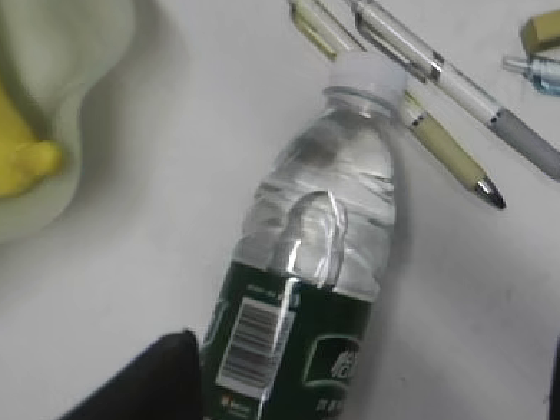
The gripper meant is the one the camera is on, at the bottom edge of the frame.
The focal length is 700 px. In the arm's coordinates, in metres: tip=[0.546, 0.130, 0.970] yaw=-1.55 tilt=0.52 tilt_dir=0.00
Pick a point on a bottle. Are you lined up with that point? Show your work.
Bottle: at (302, 334)
Where the gripper would land: (362, 347)
Error right in the image ~ -0.022 m
Error up in the image ~ 0.005 m
Image right, in the arm's axes = (cos(yaw), sin(yaw)) = (cos(-1.55), sin(-1.55)) = (0.021, -1.000)
Image up, in the arm's axes = (-sin(yaw), cos(yaw)) = (1.000, 0.021)
Move = error right * image right + error up * image up = -0.022 * (0.021, -1.000) + 0.005 * (1.000, 0.021) = (0.005, 0.022) m
Target = tip + move = (0.546, 0.130) + (0.005, 0.022) = (0.551, 0.152) m
Distance to move = sqrt(0.005**2 + 0.022**2) = 0.023 m
Lined up (within 0.02 m)? 0.023 >= 0.02, so no
